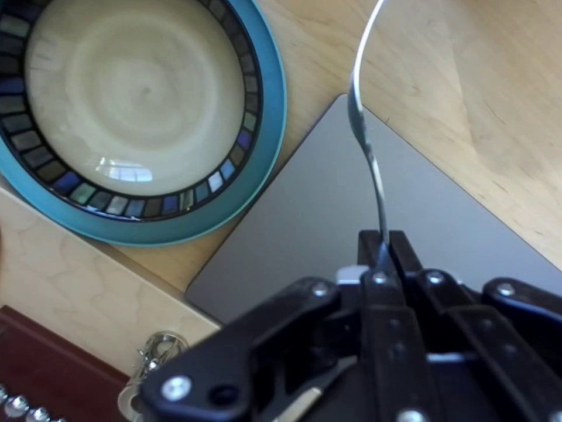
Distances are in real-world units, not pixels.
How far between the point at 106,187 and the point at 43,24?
5.06 inches

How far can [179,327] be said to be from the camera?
1.431ft

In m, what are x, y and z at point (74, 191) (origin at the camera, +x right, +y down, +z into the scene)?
(-0.163, -0.015, 0.349)

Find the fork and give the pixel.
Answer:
[357, 116]

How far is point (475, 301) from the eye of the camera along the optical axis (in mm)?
114

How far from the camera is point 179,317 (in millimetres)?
432

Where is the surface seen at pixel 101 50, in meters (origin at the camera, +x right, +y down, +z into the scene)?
(-0.144, -0.129, 0.354)

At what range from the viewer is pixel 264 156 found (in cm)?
37.6

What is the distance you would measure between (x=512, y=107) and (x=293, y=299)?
1.154 feet

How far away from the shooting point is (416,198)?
15.32 inches

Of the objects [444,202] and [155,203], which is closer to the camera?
[155,203]

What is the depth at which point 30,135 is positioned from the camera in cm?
34.3

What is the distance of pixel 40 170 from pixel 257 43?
197 mm

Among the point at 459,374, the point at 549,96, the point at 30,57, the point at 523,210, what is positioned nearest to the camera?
the point at 459,374

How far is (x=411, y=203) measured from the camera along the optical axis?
15.37 inches

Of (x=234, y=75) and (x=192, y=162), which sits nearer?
(x=234, y=75)

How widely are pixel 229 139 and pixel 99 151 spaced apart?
0.110 meters

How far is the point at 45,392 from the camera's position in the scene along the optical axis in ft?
1.466
